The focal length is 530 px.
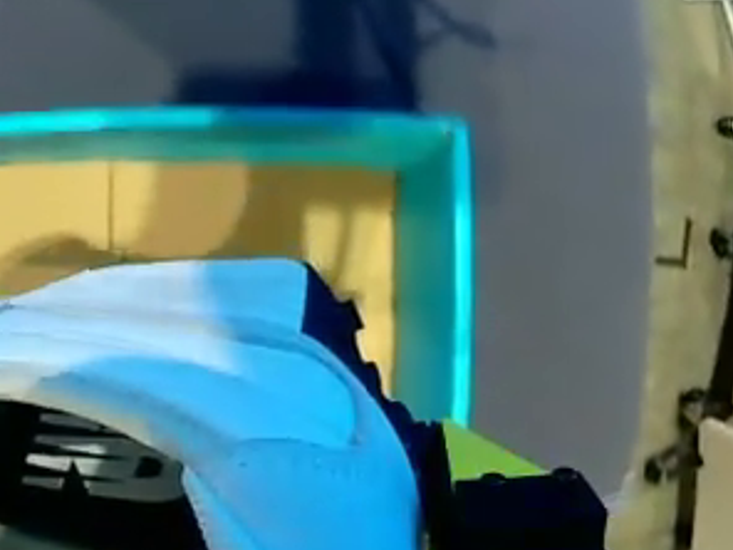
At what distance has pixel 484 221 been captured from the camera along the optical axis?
398 mm

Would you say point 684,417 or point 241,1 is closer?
point 241,1

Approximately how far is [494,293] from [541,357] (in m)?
0.073

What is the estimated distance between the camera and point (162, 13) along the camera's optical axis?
344 mm

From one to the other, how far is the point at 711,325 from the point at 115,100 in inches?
64.13

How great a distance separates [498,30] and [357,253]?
8.43 inches

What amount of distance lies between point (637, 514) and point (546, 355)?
1385mm

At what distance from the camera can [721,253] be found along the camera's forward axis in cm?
131.1

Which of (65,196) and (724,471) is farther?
(724,471)

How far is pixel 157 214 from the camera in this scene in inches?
14.03

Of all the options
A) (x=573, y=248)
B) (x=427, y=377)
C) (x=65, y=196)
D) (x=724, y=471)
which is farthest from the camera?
(x=724, y=471)

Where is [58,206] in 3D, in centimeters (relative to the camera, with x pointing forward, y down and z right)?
(34.3, -4.5, -23.2)

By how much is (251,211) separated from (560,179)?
0.810ft

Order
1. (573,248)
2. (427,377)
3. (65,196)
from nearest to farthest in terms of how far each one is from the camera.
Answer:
1. (427,377)
2. (65,196)
3. (573,248)

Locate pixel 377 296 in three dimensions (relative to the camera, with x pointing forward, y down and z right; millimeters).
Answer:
(388, 16, 8)

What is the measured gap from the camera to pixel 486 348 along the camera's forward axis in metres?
0.409

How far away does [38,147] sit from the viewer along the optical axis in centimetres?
26.9

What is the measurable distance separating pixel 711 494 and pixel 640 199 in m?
1.351

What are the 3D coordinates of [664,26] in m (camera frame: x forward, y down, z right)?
(1.227, -0.716, 0.873)

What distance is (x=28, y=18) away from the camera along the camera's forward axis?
325 millimetres

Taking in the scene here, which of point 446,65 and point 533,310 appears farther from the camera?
point 533,310

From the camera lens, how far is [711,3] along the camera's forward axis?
1.249 meters

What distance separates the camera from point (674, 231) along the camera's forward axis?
1.297 m
